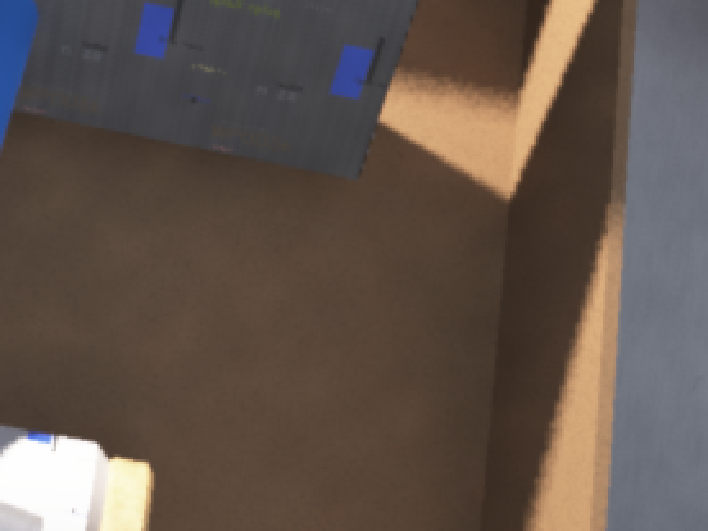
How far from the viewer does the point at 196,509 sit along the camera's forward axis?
581mm

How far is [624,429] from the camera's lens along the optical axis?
2.091 feet

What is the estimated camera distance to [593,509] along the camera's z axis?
492mm

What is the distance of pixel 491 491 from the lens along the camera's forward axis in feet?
1.97

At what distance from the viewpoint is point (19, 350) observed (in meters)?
0.59
